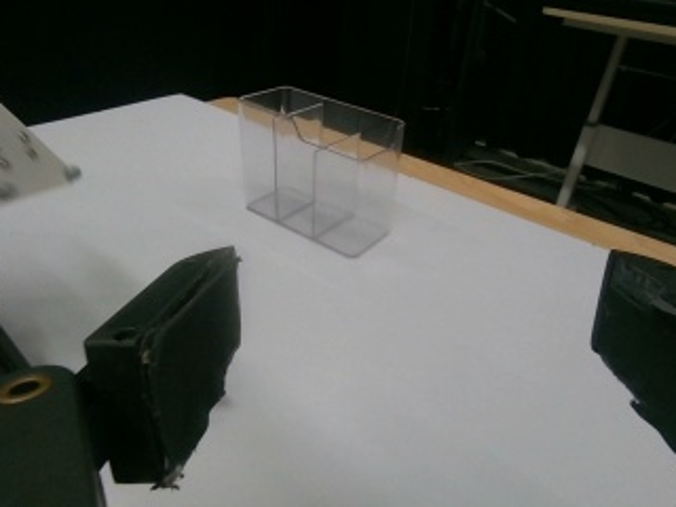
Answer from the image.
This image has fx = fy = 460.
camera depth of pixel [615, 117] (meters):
1.657
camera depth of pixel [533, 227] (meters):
0.435
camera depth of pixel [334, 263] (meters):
0.370
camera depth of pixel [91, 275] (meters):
0.342
